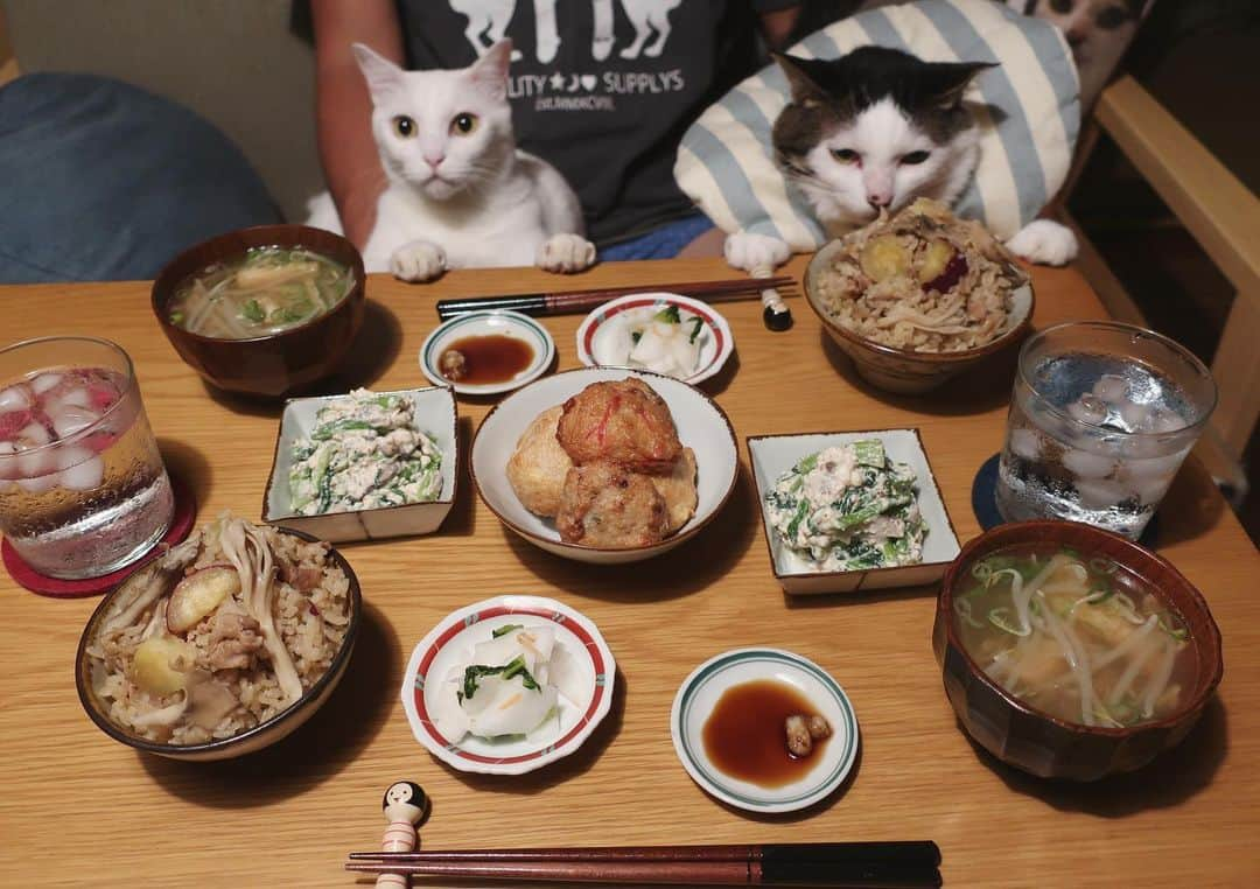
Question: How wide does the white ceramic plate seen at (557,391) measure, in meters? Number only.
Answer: 0.138

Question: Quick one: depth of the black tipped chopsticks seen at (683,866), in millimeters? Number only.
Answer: 451

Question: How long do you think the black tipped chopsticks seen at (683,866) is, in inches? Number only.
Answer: 9.1

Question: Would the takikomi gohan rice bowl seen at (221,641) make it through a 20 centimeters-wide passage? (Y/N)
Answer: Y

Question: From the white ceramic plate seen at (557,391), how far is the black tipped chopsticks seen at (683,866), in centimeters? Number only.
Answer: 26.9

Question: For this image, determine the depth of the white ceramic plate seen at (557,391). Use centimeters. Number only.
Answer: 62.8

